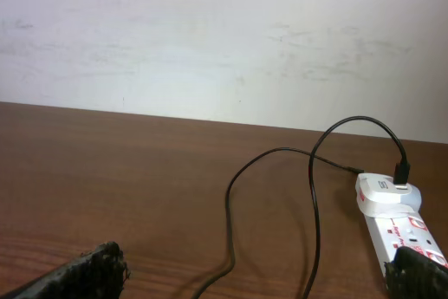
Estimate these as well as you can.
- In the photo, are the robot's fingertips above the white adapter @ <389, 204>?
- No
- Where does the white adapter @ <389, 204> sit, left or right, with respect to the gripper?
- Right
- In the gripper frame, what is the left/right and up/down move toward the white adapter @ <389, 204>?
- Right 15.4 centimeters, then down 12.0 centimeters
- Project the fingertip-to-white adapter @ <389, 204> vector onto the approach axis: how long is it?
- 20.9 centimeters
